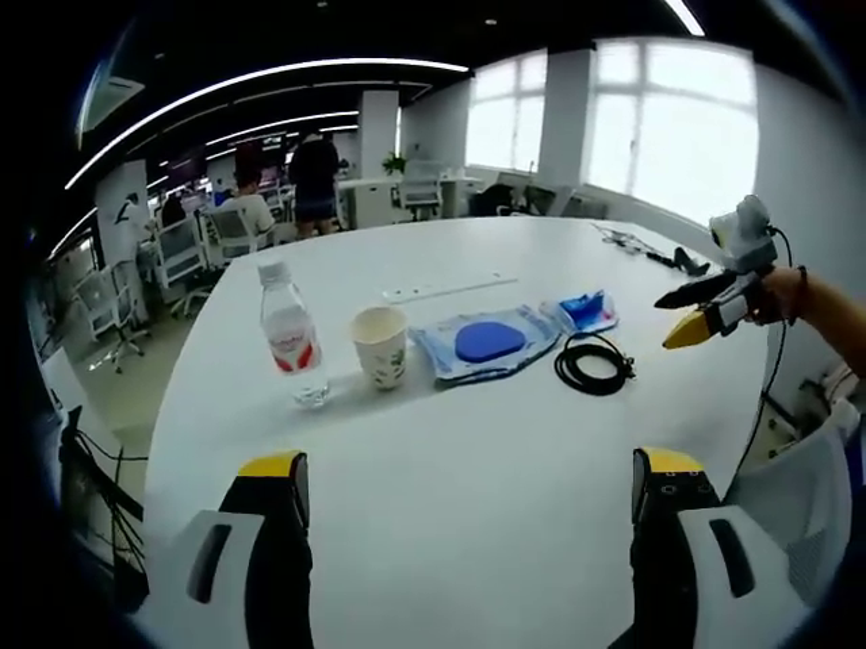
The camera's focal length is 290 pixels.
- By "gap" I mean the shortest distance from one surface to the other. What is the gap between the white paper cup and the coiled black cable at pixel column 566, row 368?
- About 20cm.
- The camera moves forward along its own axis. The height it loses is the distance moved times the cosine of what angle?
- About 57°.
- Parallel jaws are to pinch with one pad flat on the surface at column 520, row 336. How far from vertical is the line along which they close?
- About 7°.
